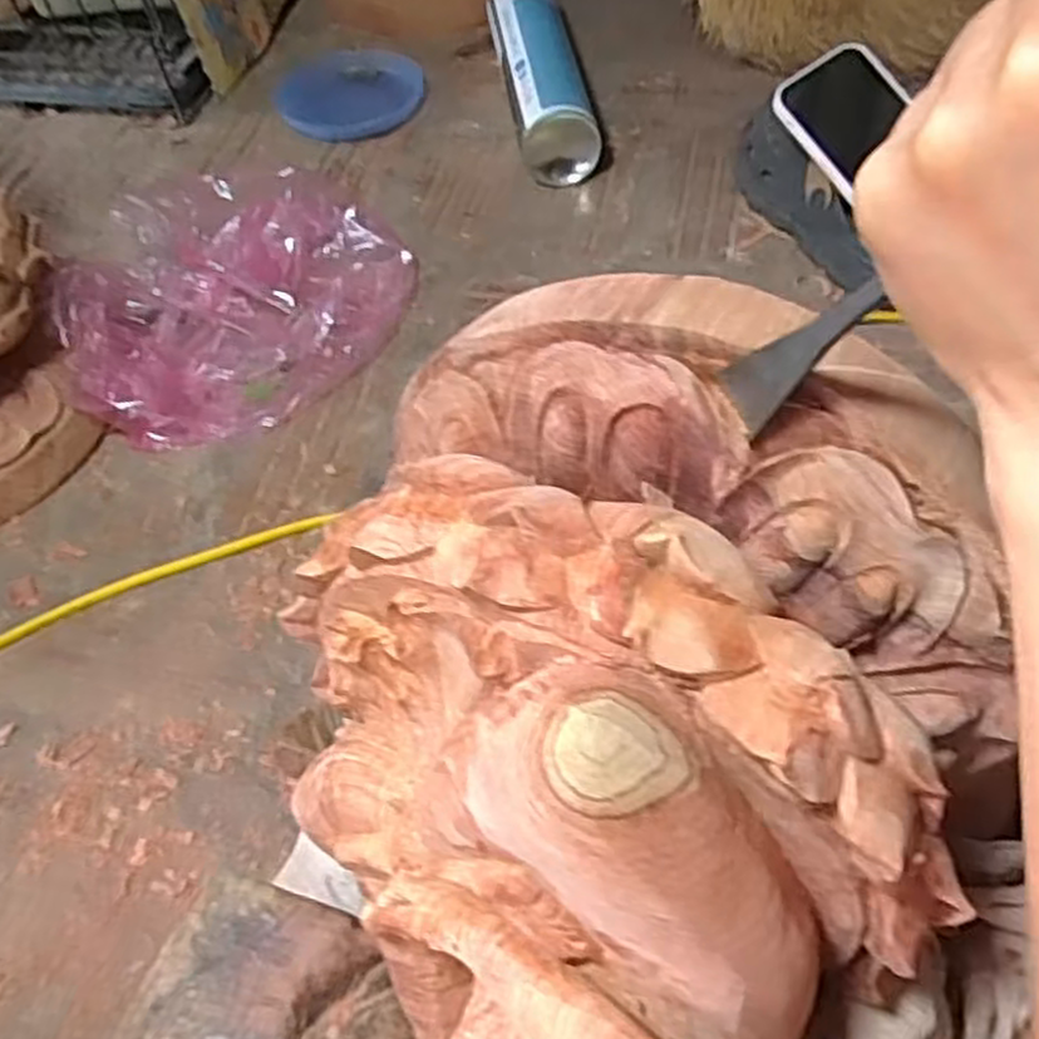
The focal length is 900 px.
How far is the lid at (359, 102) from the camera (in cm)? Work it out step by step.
Opposite edges: (275, 96), (425, 96)
Actual size ≈ 14.4 cm
Apparent size = 425 - 275 = 150 px
Depth = focal length * actual size / apparent size = 900 * 14.4 / 150 = 86.4 cm
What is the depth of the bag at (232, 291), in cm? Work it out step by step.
Opposite edges: (51, 294), (414, 294)
Actual size ≈ 26.2 cm
Apparent size = 414 - 51 = 363 px
Depth = focal length * actual size / apparent size = 900 * 26.2 / 363 = 65.0 cm
